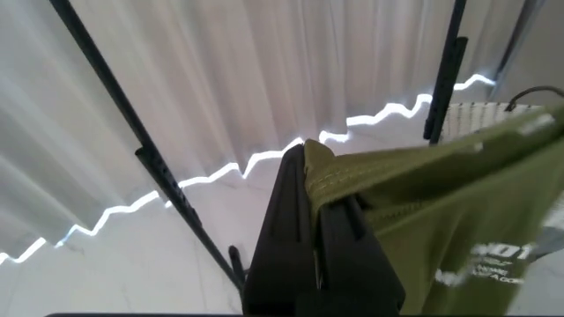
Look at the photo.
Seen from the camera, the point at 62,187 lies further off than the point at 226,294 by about 16.9 cm.
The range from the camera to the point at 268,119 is 141.1 cm.
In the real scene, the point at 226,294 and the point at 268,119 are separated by 80.5 cm, point to point.
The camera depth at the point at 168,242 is 127.0 cm.
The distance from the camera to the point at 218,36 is 109.8 cm.
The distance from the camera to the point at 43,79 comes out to 96.9 cm.
